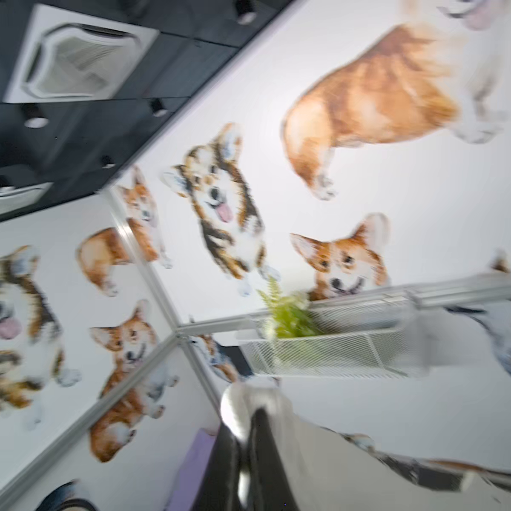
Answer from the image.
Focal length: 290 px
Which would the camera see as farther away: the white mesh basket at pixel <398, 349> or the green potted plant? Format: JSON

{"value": "green potted plant"}

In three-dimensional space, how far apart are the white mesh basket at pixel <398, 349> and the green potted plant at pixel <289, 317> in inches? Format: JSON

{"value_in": 8.1}

